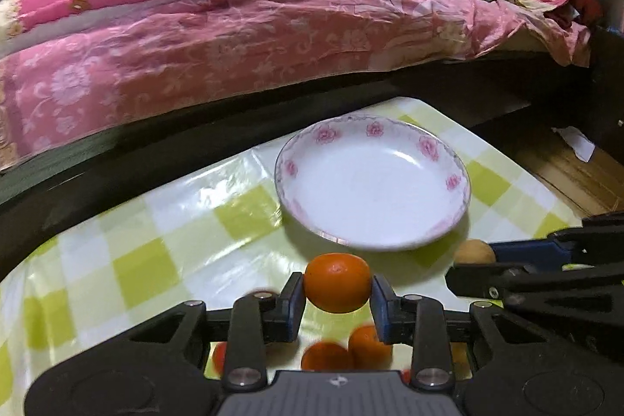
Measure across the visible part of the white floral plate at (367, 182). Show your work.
Physical span ≈ 17.9 cm
Edges: (275, 171), (470, 195)
Span in the image = √((470 − 275)² + (195 − 171)²) = 196 px
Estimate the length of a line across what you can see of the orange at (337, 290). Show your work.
Physical span ≈ 2.7 cm
Edges: (337, 253), (337, 313)
Span in the image = 313 − 253 = 60 px
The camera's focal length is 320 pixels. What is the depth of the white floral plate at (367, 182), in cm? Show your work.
Distance = focal length × physical span ÷ span in the image = 320 × 17.9 ÷ 196 = 29.2 cm
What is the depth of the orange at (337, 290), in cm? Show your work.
Distance = focal length × physical span ÷ span in the image = 320 × 2.7 ÷ 60 = 14.4 cm
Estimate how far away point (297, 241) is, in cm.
27.4
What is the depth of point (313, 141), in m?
0.334
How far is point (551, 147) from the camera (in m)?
0.953
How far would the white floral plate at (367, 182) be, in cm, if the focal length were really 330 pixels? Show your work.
Distance = focal length × physical span ÷ span in the image = 330 × 17.9 ÷ 196 = 30.1 cm
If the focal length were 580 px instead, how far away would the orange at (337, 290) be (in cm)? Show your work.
Distance = focal length × physical span ÷ span in the image = 580 × 2.7 ÷ 60 = 26.1 cm
